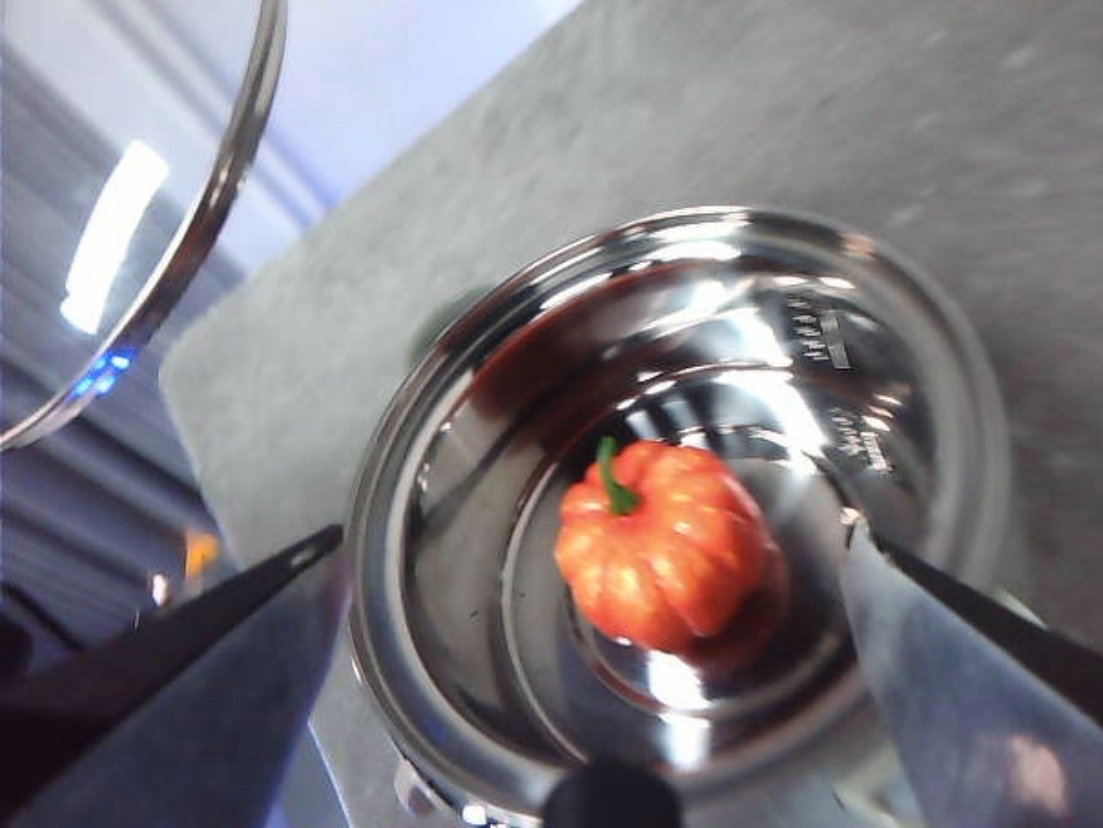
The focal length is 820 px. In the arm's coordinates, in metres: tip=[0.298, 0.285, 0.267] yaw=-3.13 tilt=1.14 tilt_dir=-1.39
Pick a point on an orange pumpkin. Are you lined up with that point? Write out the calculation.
Orange pumpkin: pixel (660, 544)
Where the gripper would land if lowered straight down: (749, 777)
Gap right in the picture: about -0.027 m
Gap up in the picture: about 0.089 m
Picture right, in the arm's axes = (cos(yaw), sin(yaw)) = (cos(-3.13), sin(-3.13)) = (-1.000, -0.012)
Picture up, in the arm's axes = (-sin(yaw), cos(yaw)) = (0.012, -1.000)
Move = gap right * picture right + gap up * picture up = -0.027 * (-1.000, -0.012) + 0.089 * (0.012, -1.000) = (0.028, -0.089) m
Goal = tip + move = (0.298, 0.285) + (0.028, -0.089) = (0.326, 0.196) m
Length of the move = sqrt(0.028^2 + (-0.089)^2) = 0.093 m
Lined up (within 0.02 m)? 0.093 >= 0.02, so no
